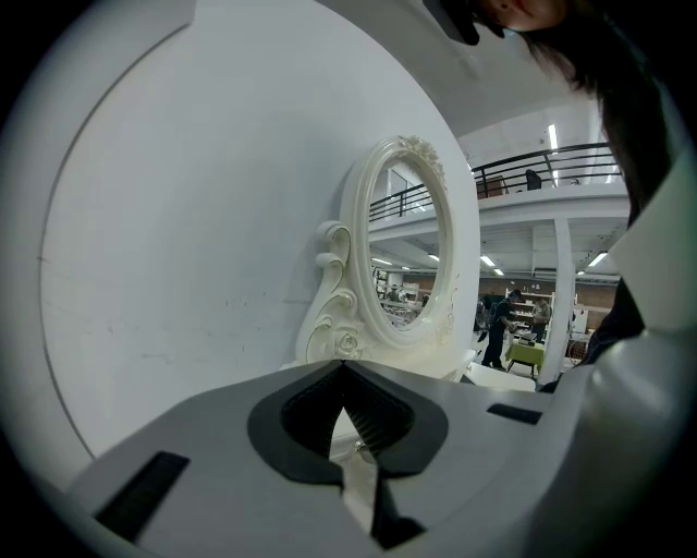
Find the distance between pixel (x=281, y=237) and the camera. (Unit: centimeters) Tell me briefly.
Seen from the camera, pixel (x=281, y=237) lies at a depth of 30.2 centimeters.

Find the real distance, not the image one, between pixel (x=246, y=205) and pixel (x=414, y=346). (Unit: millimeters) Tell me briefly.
Pixel (x=246, y=205) and pixel (x=414, y=346) are 553 millimeters apart.

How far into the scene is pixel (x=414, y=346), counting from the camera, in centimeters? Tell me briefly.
Pixel (x=414, y=346) is at a depth of 45.4 centimeters.

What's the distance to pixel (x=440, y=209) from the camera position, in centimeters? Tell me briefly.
The distance between the lens and pixel (x=440, y=209) is 58.3 centimeters.

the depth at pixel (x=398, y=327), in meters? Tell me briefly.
Pixel (x=398, y=327) appears at a camera distance of 0.468 meters.

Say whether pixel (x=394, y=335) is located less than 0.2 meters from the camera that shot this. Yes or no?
no

